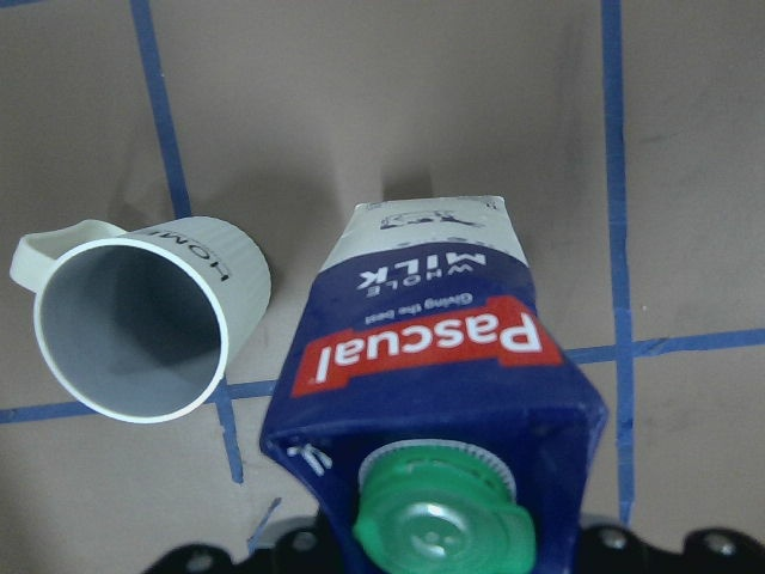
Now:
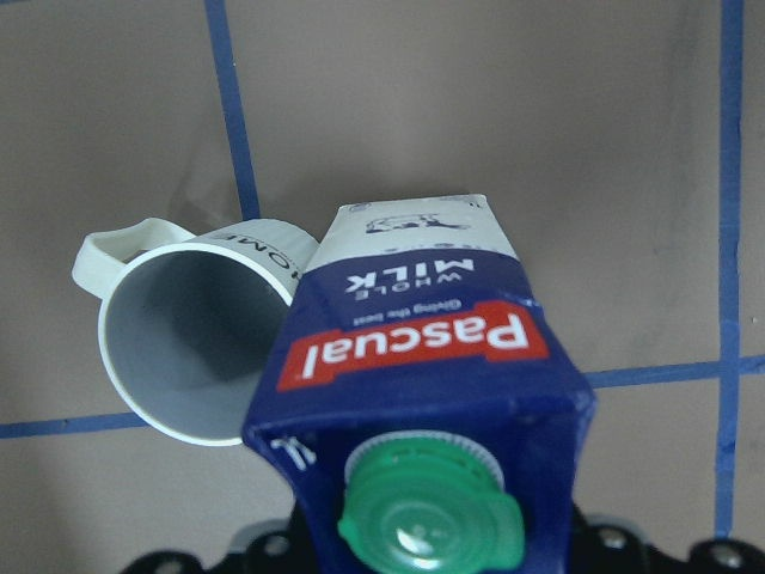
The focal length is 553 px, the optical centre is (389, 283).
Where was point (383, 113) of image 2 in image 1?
[302, 120]
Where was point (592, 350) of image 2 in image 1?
hidden
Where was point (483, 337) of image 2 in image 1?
moved
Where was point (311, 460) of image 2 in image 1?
moved
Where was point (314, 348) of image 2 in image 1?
moved
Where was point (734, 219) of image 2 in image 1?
[622, 216]
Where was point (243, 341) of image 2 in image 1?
[179, 332]
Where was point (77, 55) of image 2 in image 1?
[17, 67]
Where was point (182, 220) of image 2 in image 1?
[117, 220]
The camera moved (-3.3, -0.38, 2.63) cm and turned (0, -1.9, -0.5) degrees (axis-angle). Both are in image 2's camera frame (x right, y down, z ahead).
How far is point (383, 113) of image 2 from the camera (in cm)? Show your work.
In image 1: (302, 120)
Lens distortion: small
Without the rotation = (302, 120) rotated by (0, 1.9, 0.5) degrees = (322, 120)
Parallax in x = 322 − 383 = -61 px
Pixels from centre = 322 − 389 = -67 px
Depth = (focal length × move right − pixels from centre × move ahead) / parallax = (553 × (-3.3) − (-67) × 2.63) / (-61) = (-1824.9 − (-176.21)) / (-61) = -1648.69 / (-61) = 27.0 cm
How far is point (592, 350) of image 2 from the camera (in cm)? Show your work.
In image 1: hidden, so can't triangulate
Depth ≈ 29.8 cm
